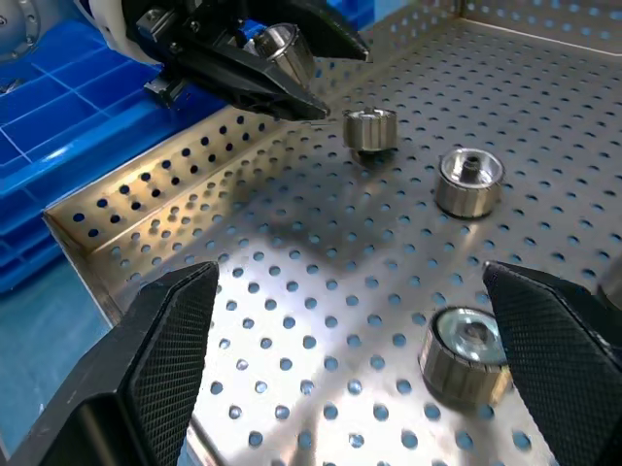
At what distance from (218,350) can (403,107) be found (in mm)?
222

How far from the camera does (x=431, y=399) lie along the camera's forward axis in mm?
162

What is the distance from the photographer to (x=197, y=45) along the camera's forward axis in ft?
0.551

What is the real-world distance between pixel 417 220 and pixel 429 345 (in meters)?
0.084

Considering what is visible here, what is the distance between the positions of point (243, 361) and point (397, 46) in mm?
300

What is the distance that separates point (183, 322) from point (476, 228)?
183 millimetres

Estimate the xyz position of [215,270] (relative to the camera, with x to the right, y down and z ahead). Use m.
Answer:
(-0.023, 0.009, 0.098)

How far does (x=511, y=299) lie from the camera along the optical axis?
8.8 centimetres

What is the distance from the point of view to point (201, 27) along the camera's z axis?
17.3 centimetres

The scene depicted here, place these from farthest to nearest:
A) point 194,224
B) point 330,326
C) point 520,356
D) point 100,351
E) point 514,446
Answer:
point 194,224, point 330,326, point 514,446, point 520,356, point 100,351

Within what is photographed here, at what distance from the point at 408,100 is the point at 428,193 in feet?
0.329

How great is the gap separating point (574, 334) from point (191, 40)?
17.4 cm

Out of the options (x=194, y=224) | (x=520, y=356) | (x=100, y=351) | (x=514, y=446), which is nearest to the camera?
(x=100, y=351)

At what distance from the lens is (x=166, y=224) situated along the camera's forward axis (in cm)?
24.4

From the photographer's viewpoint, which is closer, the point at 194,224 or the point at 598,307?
the point at 598,307

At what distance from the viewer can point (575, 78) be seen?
11.16 inches

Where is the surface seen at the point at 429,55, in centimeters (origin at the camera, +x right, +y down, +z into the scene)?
(10.9, -15.7, 33.4)

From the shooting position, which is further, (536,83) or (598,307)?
(536,83)

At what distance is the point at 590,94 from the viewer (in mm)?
269

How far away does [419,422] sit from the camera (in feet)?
0.512

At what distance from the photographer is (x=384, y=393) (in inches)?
6.49

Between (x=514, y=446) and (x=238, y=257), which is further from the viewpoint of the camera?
(x=238, y=257)

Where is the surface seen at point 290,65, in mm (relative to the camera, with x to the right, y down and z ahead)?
(-7, -76, 171)
